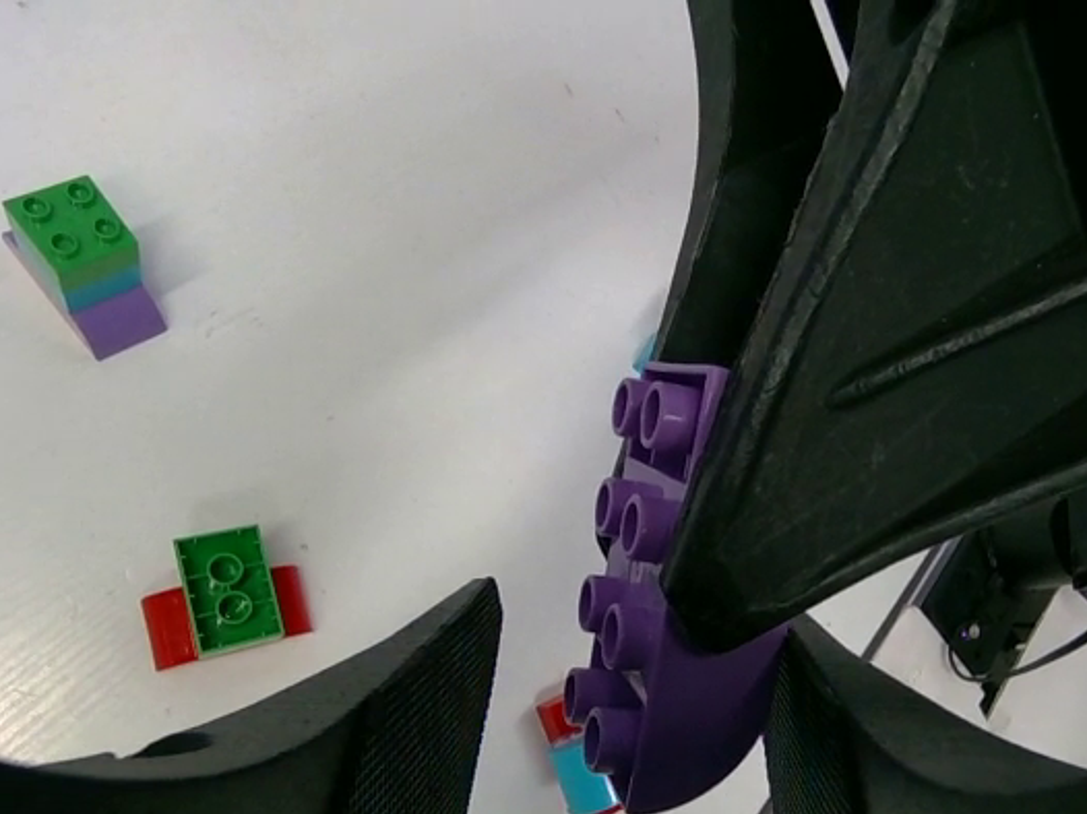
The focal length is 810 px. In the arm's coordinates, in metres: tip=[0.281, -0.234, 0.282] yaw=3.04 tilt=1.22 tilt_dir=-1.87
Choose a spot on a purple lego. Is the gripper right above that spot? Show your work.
Purple lego: at (672, 713)
Where the gripper would land: (622, 597)
Offset right in the picture ≈ -0.007 m (measured in the arm's xy plane; from this camera angle, the point appears right of the landing spot)
Offset up in the picture ≈ -0.022 m
Picture right, in the arm's axes = (cos(yaw), sin(yaw)) = (cos(3.04), sin(3.04)) = (-0.995, 0.101)
Picture up, in the arm's axes = (-sin(yaw), cos(yaw)) = (-0.101, -0.995)
Move = offset right × picture right + offset up × picture up = -0.007 × (-0.995, 0.101) + (-0.022) × (-0.101, -0.995) = (0.009, 0.021) m
Goal = tip + move = (0.281, -0.234) + (0.009, 0.021) = (0.290, -0.213) m
Length of the move = √(0.009² + 0.021²) = 0.023 m
Lined up (within 0.02 m)? 0.023 ≥ 0.02, so no
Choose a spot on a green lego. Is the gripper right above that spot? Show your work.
Green lego: at (224, 567)
Where the gripper would land: (622, 597)
Offset right in the picture ≈ -0.066 m
Offset up in the picture ≈ 0.039 m
Picture right, in the arm's axes = (cos(yaw), sin(yaw)) = (cos(3.04), sin(3.04)) = (-0.995, 0.101)
Picture up, in the arm's axes = (-sin(yaw), cos(yaw)) = (-0.101, -0.995)
Move = offset right × picture right + offset up × picture up = -0.066 × (-0.995, 0.101) + 0.039 × (-0.101, -0.995) = (0.062, -0.045) m
Goal = tip + move = (0.281, -0.234) + (0.062, -0.045) = (0.343, -0.279) m
Length of the move = √(0.062² + (-0.045)²) = 0.077 m
Lined up (within 0.02 m)? 0.077 ≥ 0.02, so no
